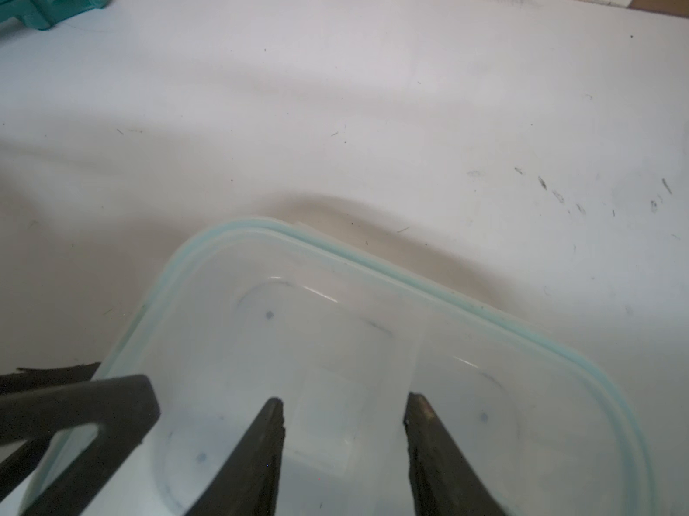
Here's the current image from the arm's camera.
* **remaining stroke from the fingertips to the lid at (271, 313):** 8.5cm
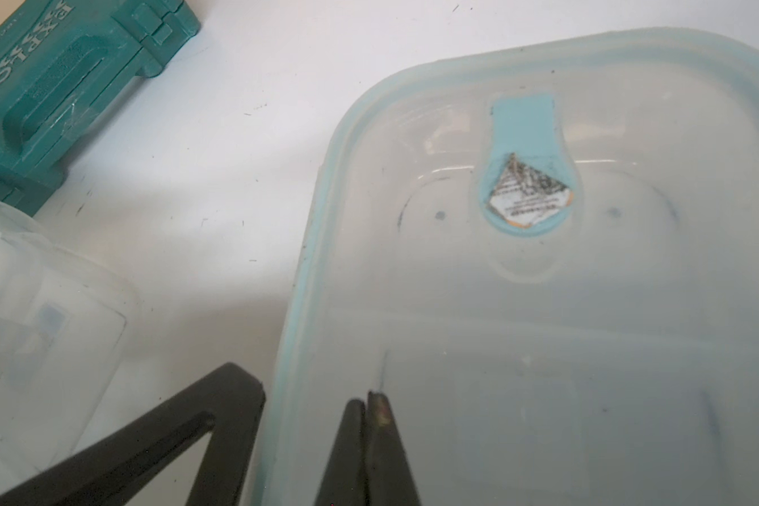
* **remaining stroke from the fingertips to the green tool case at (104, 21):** 27.4cm
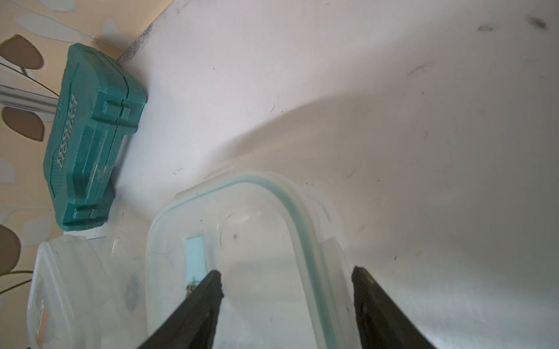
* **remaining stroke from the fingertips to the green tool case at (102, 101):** 21.3cm
